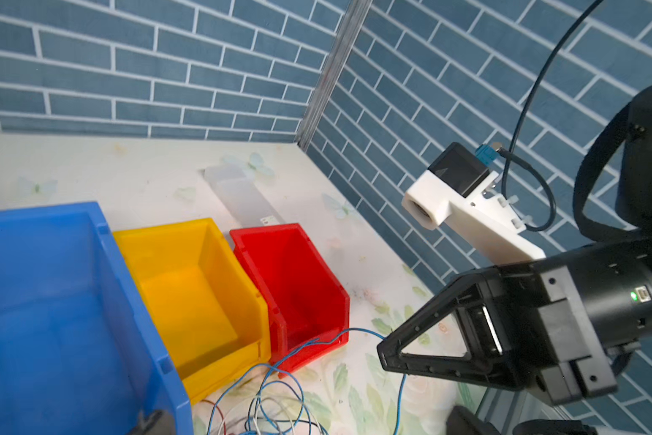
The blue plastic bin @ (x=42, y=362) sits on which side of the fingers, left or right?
left
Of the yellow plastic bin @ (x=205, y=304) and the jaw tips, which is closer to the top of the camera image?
the yellow plastic bin @ (x=205, y=304)
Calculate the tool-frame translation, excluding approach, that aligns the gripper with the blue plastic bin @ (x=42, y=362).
left by 24.7 centimetres; down by 11.7 centimetres
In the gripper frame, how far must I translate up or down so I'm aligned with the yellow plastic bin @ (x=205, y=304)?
down by 13.6 centimetres
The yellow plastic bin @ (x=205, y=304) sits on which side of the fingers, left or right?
left
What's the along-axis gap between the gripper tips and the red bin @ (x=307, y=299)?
29.4 centimetres
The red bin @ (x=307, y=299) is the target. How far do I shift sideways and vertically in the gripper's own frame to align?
left by 0.1 centimetres; down by 17.0 centimetres
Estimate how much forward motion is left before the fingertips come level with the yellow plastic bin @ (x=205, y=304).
23.8 centimetres
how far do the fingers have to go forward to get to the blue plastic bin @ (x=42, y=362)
13.0 centimetres
